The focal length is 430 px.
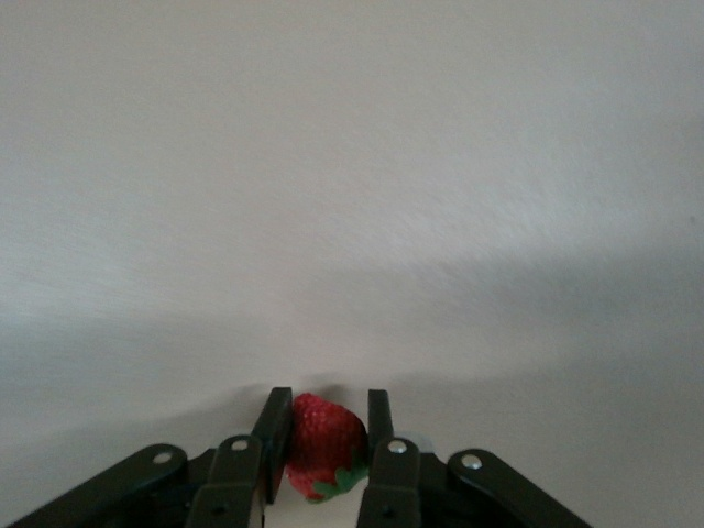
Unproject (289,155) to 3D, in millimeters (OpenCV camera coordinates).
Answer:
(-28, -48, 182)

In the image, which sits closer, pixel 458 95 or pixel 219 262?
pixel 219 262

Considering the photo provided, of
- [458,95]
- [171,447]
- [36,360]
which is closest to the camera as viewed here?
[171,447]

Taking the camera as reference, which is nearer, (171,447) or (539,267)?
(171,447)

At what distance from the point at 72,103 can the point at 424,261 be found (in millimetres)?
158

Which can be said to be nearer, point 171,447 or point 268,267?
point 171,447

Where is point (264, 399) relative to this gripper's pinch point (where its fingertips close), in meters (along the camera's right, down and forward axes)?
(-0.027, -0.008, 0.011)

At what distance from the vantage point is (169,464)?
0.107 meters

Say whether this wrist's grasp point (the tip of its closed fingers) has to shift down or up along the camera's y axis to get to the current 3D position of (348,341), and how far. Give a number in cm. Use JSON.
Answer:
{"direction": "up", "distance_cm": 3.1}

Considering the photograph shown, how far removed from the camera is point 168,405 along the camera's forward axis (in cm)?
16.9

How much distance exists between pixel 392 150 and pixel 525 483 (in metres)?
0.139

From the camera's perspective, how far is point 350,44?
189mm

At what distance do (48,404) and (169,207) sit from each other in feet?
0.291

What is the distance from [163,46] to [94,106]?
0.037 metres

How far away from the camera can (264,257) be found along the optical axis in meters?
0.178

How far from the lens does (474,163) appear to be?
0.196 meters

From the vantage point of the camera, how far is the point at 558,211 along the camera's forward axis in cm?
20.2

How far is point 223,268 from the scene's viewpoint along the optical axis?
17.6 cm

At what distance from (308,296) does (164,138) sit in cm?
8.8

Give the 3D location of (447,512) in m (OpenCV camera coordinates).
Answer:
(0.023, 0.061, 0.106)

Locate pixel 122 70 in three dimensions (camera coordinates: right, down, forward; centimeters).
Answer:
(-9.5, -8.1, 17.3)

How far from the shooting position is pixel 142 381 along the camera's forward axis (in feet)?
0.552

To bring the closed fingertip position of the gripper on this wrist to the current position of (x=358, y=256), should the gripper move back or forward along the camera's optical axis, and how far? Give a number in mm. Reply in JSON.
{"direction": "forward", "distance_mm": 21}

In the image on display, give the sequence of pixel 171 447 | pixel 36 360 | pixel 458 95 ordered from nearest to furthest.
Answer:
pixel 171 447 → pixel 36 360 → pixel 458 95

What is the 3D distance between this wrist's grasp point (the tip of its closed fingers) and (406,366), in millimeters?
44

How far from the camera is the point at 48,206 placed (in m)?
0.166

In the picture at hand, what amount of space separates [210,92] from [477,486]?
0.173 meters
